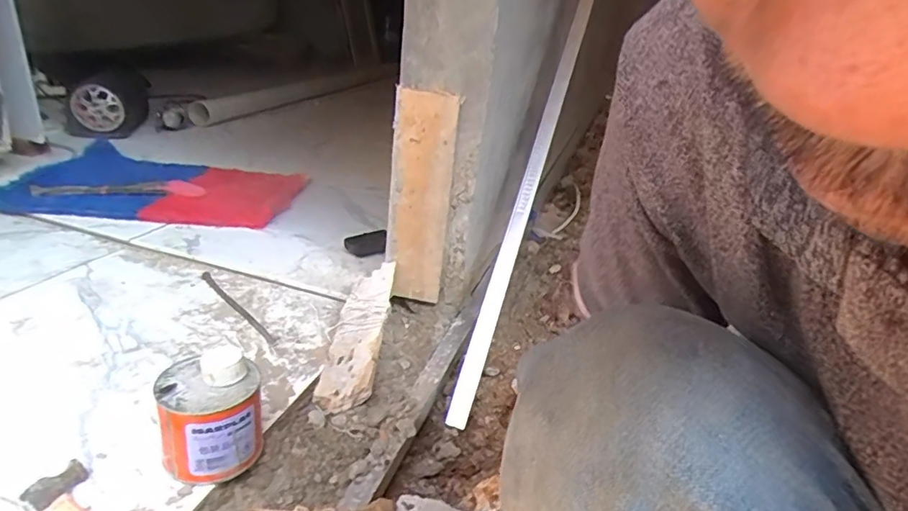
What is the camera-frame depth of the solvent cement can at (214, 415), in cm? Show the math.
Opposite edges: (215, 347), (214, 483)
Actual size across the view ≈ 14.1 cm
Size in the image = sqrt((215 - 214)^2 + (483 - 347)^2) = 136 px
Focal length ≈ 560 px
Depth = focal length * actual size / size in the image = 560 * 14.1 / 136 = 58.1 cm
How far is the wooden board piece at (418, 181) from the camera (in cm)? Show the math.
Opposite edges: (429, 91), (408, 298)
Actual size across the view ≈ 32.2 cm
Size in the image = sqrt((429 - 408)^2 + (298 - 91)^2) = 208 px
Depth = focal length * actual size / size in the image = 560 * 32.2 / 208 = 86.7 cm
